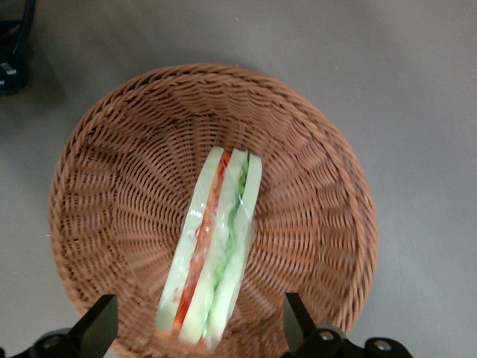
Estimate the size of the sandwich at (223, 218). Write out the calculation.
Real size ≈ 14.6 cm
Endpoints: (185, 342), (244, 152)
Apparent size = sqrt((244 - 185)^2 + (342 - 152)^2) = 199 px
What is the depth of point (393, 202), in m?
0.271
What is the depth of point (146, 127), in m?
0.278
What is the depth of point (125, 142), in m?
0.280
